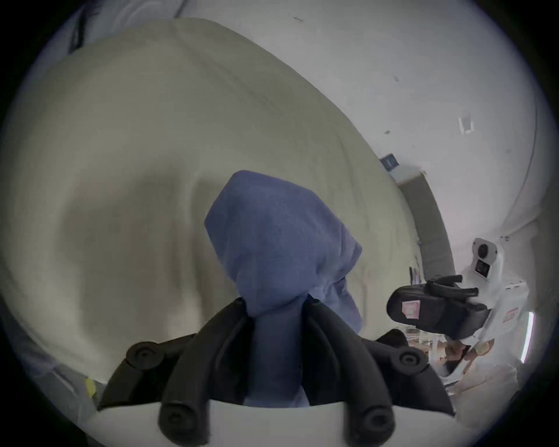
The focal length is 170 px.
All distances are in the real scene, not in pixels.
From pixel (256, 104) to pixel (345, 114) it is 99.4 cm.
Subtracting the depth of pixel (371, 272) from that of pixel (370, 221) gives 8.3 cm.
Pixel (394, 235) is at a depth of 58.5 cm.
From the lens, pixel (345, 114) is about 91.4 cm away.
From where the picture was taken, pixel (394, 157) is about 114.7 cm away.
In camera coordinates, pixel (256, 104) has a depth of 24.0 cm.
The distance from the camera to pixel (396, 254) is 53.1 cm.
Going straight from pixel (396, 254) to pixel (371, 272) covers 31.9 cm.
